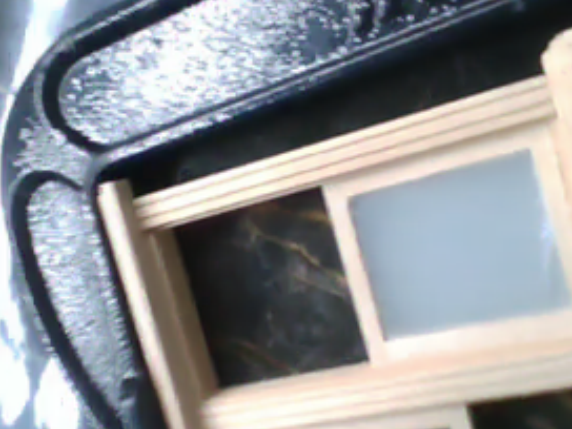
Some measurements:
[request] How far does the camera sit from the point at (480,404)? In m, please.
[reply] Estimated at 0.249 meters.
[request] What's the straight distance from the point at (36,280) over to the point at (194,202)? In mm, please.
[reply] Looks like 63 millimeters.
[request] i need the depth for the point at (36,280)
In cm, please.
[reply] Around 29.0 centimeters.
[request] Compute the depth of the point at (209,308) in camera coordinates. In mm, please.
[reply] Somewhere near 280 millimeters.
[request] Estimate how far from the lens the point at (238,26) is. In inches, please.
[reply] 9.9 inches from the camera.
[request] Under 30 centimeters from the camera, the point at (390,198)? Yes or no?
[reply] Yes.
